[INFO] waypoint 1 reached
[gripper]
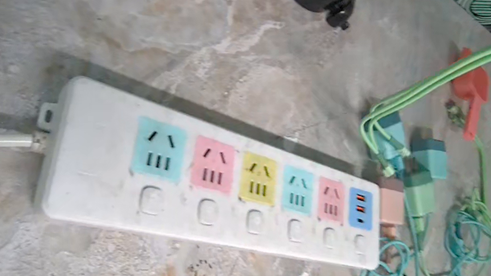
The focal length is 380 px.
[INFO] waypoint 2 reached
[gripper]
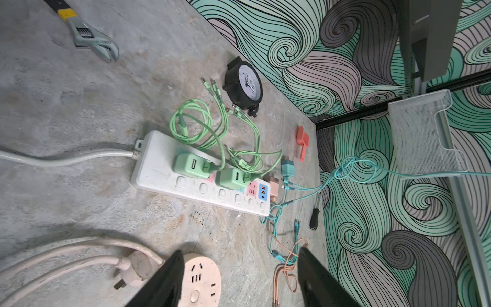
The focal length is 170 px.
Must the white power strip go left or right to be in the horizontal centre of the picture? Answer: right
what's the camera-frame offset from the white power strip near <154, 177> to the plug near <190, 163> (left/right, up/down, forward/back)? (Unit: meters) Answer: right by 0.051 m / up by 0.018 m / back by 0.007 m
